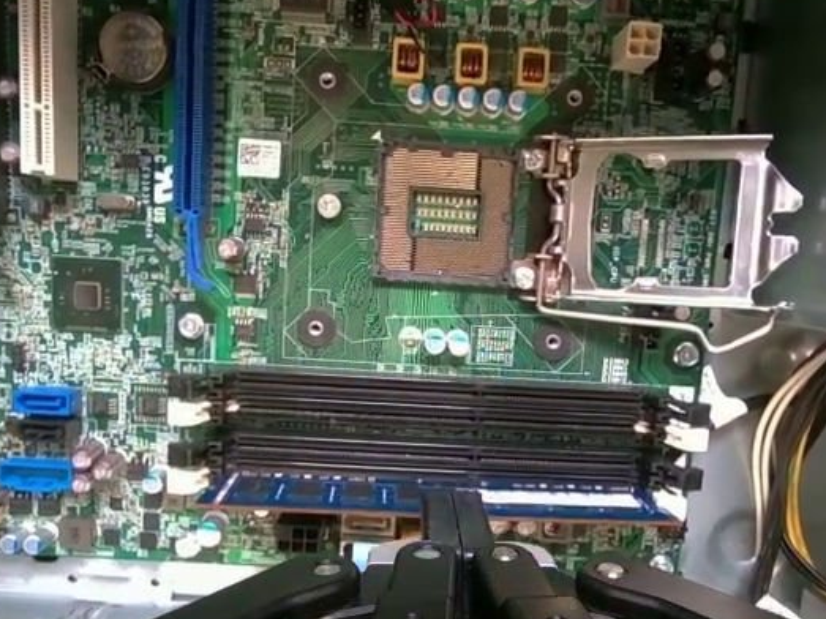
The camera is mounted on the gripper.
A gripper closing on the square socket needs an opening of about 1.6 inches.
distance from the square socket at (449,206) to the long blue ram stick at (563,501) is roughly 3.7 inches
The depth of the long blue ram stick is 7.1 inches.
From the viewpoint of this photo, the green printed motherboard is 7.7 inches away.
